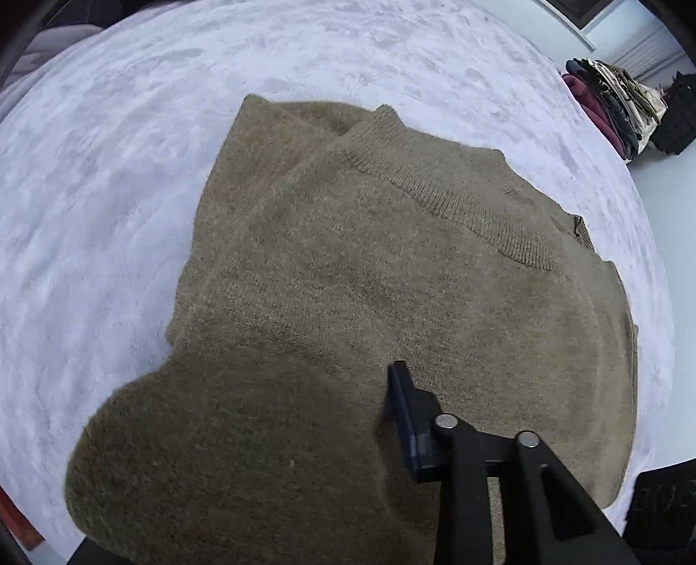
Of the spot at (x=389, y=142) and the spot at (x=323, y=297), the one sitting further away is the spot at (x=389, y=142).
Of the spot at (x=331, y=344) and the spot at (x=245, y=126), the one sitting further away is the spot at (x=245, y=126).
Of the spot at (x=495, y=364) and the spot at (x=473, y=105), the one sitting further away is the spot at (x=473, y=105).
